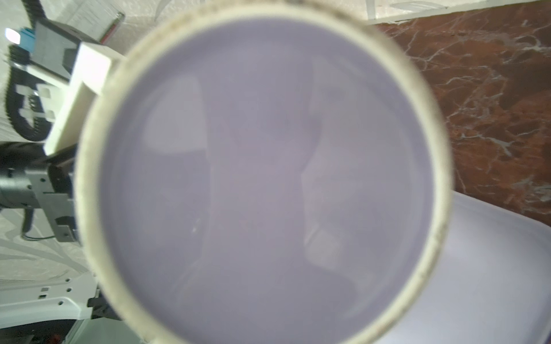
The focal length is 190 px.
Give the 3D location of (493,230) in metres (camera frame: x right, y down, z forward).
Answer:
(0.245, 0.058, 0.211)

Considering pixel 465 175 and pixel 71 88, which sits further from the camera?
pixel 465 175

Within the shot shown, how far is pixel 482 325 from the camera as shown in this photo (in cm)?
19.1

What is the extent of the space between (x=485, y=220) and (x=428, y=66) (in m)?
0.244

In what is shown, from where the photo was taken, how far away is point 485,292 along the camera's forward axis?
0.198 metres

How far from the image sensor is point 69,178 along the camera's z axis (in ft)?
0.472

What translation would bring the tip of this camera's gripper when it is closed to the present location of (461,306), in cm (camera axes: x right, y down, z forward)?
(20.5, 8.0, 10.9)

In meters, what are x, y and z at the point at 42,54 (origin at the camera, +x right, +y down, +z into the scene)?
(-0.153, -0.076, 0.132)

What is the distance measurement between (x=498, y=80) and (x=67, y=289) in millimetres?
727

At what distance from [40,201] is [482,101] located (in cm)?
48.6

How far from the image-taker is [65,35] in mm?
131

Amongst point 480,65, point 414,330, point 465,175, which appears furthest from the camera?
point 480,65

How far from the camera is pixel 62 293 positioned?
0.323m

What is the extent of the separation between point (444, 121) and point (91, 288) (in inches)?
24.94

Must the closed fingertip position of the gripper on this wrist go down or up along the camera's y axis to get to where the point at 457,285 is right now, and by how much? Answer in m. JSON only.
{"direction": "down", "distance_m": 0.063}

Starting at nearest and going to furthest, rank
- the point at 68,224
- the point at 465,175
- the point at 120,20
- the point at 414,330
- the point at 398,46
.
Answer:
1. the point at 68,224
2. the point at 414,330
3. the point at 465,175
4. the point at 398,46
5. the point at 120,20

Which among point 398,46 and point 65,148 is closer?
point 65,148

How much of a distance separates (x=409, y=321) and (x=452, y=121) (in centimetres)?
25.4

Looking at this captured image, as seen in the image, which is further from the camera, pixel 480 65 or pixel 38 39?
pixel 480 65

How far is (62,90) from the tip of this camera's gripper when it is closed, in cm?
19.3

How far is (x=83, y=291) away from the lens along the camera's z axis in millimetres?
338

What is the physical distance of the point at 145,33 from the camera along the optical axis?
0.530 metres

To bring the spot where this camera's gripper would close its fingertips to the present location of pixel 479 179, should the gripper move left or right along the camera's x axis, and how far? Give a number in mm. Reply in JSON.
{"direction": "right", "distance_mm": 259}

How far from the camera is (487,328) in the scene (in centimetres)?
18.9

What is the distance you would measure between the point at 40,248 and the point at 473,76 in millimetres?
1035

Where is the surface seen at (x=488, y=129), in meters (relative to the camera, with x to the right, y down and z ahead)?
(0.283, -0.053, 0.249)

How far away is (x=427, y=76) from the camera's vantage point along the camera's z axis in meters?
0.320
